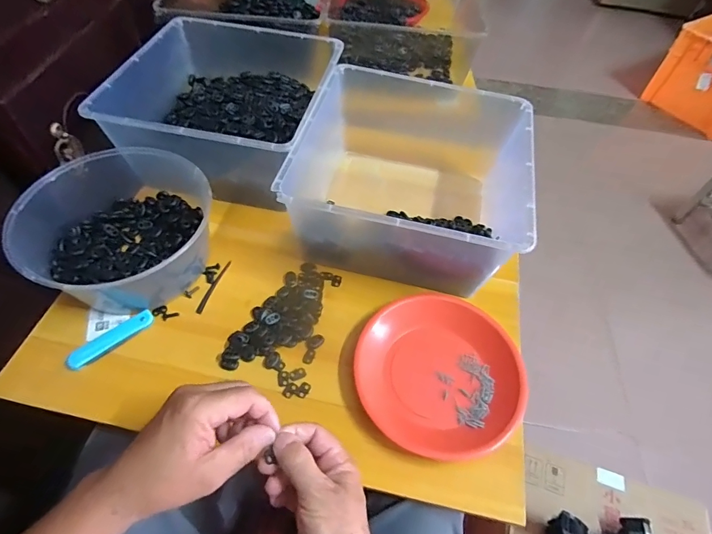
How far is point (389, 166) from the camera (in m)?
0.515
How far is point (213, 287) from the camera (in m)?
0.548
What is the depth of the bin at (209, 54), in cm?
66.5
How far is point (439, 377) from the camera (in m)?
0.462
